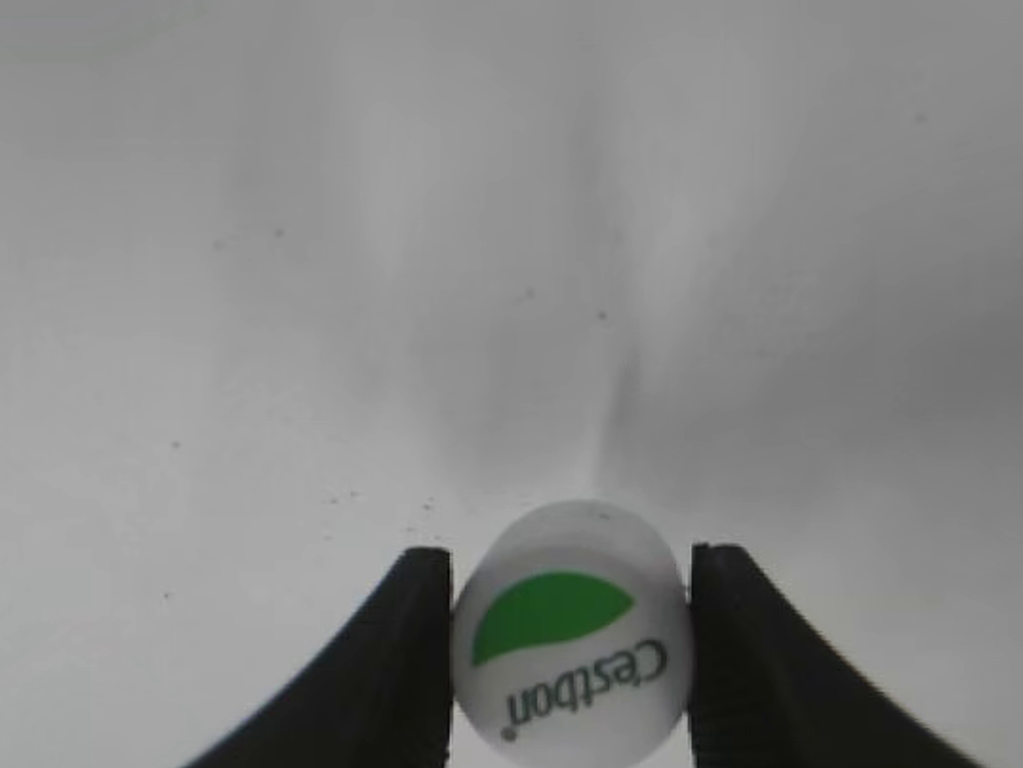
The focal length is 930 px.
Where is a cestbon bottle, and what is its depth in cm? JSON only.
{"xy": [572, 639], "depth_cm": 10.4}
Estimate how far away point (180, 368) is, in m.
0.128
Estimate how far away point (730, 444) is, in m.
0.126
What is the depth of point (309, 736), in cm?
7.7
